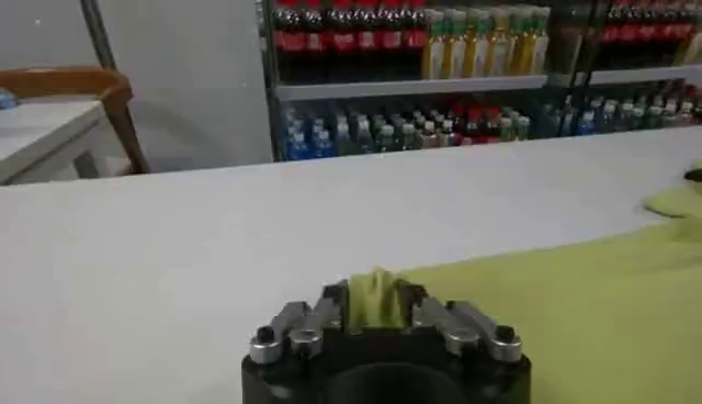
Prompt: Give the depth of the point at (548, 57) relative to the camera. (Unit: cm) Answer in JSON.
Response: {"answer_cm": 119.7}

Prompt: Does the gap between the lens and the point at (441, 70) exceed 80 centimetres? Answer in JSON.
Response: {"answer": true}

Prompt: Estimate how far from the lens the point at (434, 144) is. (Unit: cm) Answer in JSON.
Response: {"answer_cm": 123.9}

Prompt: What's the z-distance of the point at (342, 179) from the camera (cm)? Answer in JSON.
Response: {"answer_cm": 37.4}

Prompt: What's the 3D distance the point at (589, 109) to the point at (665, 102) (cm)? Answer in JSON.
Response: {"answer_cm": 36.7}

